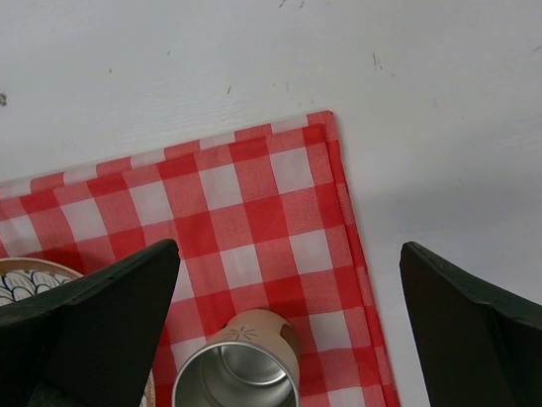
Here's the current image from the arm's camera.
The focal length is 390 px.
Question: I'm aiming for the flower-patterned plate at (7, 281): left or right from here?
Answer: Left, as far as I can tell.

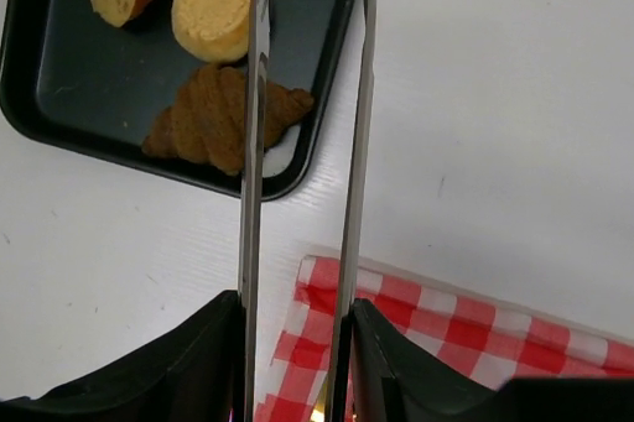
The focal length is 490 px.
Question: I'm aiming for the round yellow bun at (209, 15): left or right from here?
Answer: Left, as far as I can tell.

